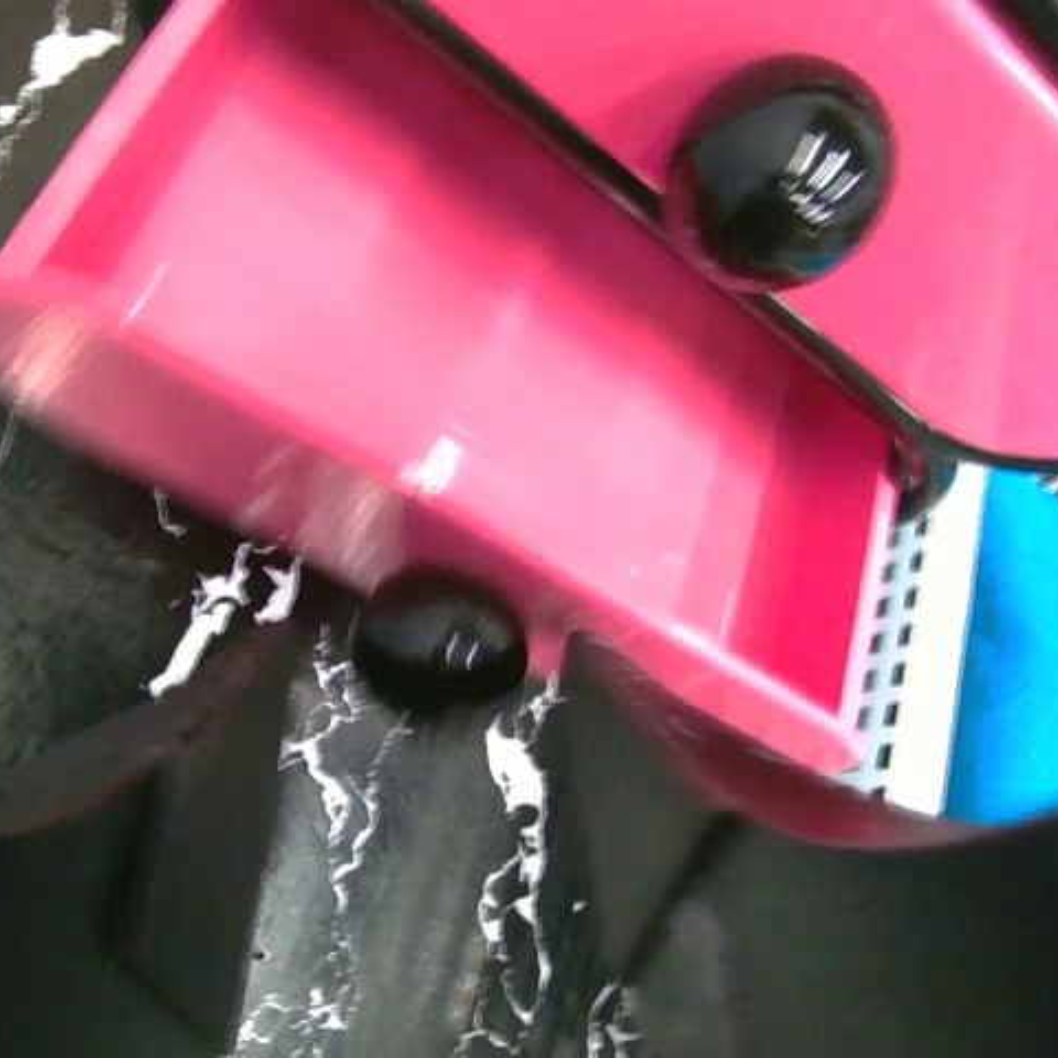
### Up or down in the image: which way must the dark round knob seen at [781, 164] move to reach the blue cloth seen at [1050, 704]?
down

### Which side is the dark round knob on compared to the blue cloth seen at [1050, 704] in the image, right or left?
left

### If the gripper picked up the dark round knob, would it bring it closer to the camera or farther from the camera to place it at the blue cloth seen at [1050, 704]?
farther

